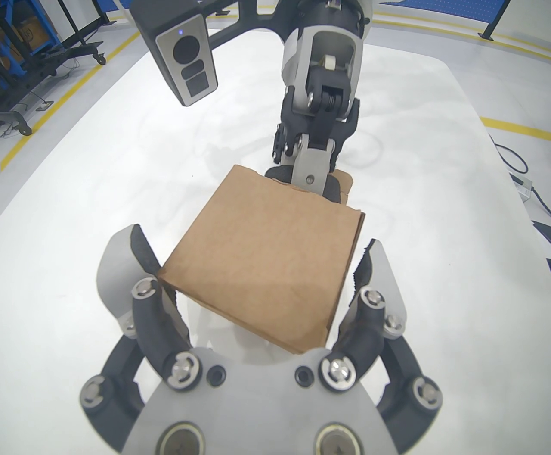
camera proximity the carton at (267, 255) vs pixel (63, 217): The carton at (267, 255).
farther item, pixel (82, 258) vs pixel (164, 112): Pixel (164, 112).
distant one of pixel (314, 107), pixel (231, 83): Pixel (231, 83).
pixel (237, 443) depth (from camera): 4.4 centimeters.
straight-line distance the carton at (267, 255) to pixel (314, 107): 8.4 centimeters.
